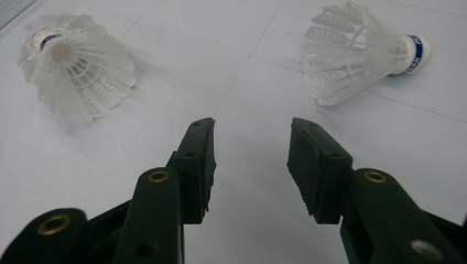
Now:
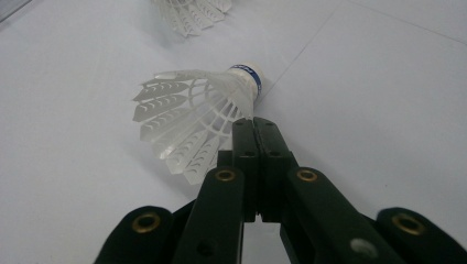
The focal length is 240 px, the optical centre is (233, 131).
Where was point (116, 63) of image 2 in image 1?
[15, 161]
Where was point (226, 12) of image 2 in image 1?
[133, 86]
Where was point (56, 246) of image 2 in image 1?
out of view
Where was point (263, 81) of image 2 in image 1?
hidden
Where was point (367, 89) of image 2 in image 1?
[278, 152]
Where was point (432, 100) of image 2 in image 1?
hidden
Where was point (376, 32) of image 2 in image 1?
[281, 88]
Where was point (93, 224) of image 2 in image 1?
out of view
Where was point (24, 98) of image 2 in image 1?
out of view
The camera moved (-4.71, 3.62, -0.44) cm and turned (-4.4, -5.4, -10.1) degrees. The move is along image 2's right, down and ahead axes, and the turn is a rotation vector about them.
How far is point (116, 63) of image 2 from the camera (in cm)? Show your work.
In image 1: (15, 161)
Lens distortion: small
Corrected for the turn = (15, 161) rotated by (4.4, 5.4, 10.1) degrees = (53, 107)
Shift in x = 53 - 116 = -63 px
Pixels from centre = 53 - 233 = -180 px
Depth = (focal length * move right - pixels from centre * move ahead) / shift = (240 * (-4.71) - (-180) * (-0.44)) / (-63) = (-1130.4 - 79.2) / (-63) = -1209.6 / (-63) = 19.2 cm
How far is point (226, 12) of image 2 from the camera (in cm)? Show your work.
In image 1: (133, 86)
Lens distortion: small
Corrected for the turn = (133, 86) rotated by (4.4, 5.4, 10.1) degrees = (168, 54)
Shift in x = 168 - 226 = -58 px
Pixels from centre = 168 - 233 = -65 px
Depth = (focal length * move right - pixels from centre * move ahead) / shift = (240 * (-4.71) - (-65) * (-0.44)) / (-58) = (-1130.4 - 28.6) / (-58) = -1159 / (-58) = 20.0 cm
